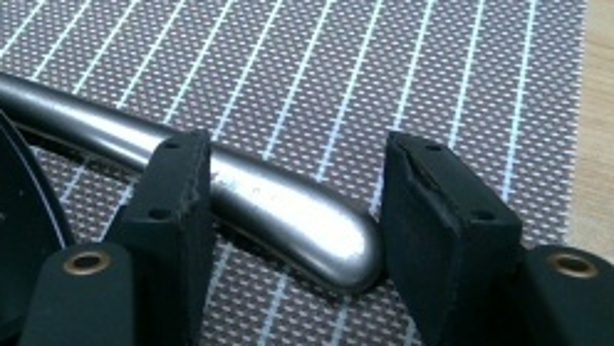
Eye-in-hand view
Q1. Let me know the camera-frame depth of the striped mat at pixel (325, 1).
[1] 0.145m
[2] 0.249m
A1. [1] 0.145m

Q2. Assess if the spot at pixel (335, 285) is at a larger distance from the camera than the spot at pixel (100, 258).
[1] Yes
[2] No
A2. [1] Yes

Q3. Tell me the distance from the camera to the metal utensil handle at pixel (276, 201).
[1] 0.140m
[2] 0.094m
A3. [2] 0.094m

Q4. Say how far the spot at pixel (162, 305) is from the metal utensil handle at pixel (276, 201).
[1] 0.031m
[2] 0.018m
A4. [1] 0.031m

